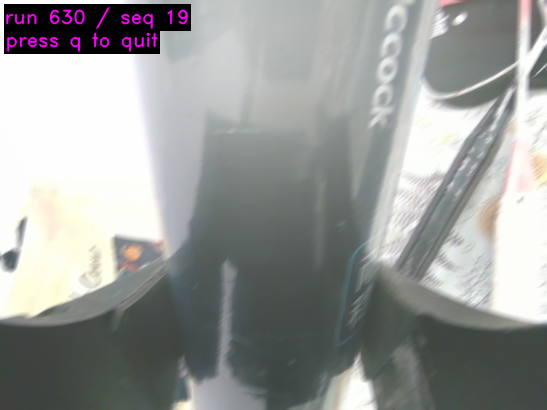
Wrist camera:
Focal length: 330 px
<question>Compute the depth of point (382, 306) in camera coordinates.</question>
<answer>about 8.0 cm</answer>
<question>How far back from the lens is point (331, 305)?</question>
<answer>about 8.4 cm</answer>
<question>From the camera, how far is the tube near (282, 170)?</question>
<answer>about 6.6 cm</answer>
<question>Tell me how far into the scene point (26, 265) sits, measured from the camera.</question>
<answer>about 34.3 cm</answer>
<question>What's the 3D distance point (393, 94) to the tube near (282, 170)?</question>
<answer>about 2.7 cm</answer>
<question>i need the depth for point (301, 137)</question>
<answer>about 6.4 cm</answer>
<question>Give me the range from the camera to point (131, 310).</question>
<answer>about 7.8 cm</answer>
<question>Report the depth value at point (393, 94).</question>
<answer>about 6.7 cm</answer>
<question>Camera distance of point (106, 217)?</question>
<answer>about 45.2 cm</answer>
